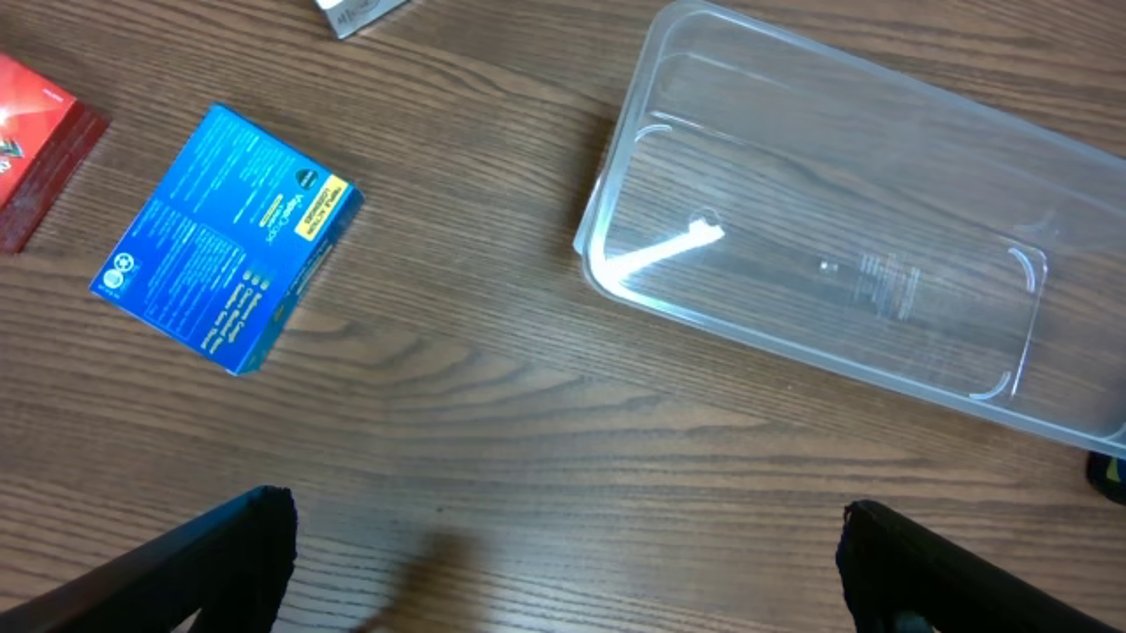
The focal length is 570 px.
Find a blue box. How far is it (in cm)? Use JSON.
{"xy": [236, 229], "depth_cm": 28.1}
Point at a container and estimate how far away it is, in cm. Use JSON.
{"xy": [850, 220], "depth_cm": 35.2}
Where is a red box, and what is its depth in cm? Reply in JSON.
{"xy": [53, 129], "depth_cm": 27.1}
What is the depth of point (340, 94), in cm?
31.5
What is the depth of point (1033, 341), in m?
0.37
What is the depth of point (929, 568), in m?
0.07
